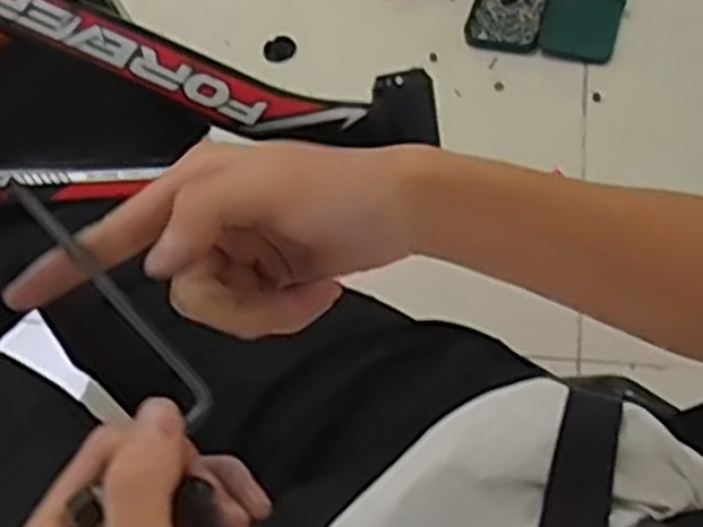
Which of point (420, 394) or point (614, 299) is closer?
point (614, 299)

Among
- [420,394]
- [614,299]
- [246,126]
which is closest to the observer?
[614,299]

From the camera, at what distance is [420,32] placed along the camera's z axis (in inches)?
56.67

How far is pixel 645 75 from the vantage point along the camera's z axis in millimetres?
1315

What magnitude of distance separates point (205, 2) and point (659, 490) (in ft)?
4.400

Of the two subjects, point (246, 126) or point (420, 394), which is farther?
point (246, 126)

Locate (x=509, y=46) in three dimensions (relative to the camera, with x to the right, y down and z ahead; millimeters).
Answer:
(255, -348, 1373)

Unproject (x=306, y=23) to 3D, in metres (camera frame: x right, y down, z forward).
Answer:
(-0.075, -0.414, 1.497)

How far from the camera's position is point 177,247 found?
32.5 cm

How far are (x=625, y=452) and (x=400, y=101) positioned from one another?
44.2 centimetres

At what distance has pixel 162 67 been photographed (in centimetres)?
77.8

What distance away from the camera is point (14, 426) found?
61.9cm

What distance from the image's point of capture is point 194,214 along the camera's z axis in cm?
32.6

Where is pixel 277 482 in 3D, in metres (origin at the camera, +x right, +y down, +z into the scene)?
(-0.039, 0.120, 0.527)

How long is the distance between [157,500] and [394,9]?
129.5cm

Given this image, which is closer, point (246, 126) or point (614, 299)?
point (614, 299)

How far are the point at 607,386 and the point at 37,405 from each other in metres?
0.406

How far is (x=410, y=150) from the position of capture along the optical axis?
37.5 centimetres

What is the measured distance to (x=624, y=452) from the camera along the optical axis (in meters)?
0.474

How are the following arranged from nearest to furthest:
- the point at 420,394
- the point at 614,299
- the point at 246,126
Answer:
the point at 614,299 < the point at 420,394 < the point at 246,126

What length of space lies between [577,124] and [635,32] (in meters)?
0.189

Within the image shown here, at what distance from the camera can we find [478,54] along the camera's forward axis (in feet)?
4.552

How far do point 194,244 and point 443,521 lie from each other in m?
0.199
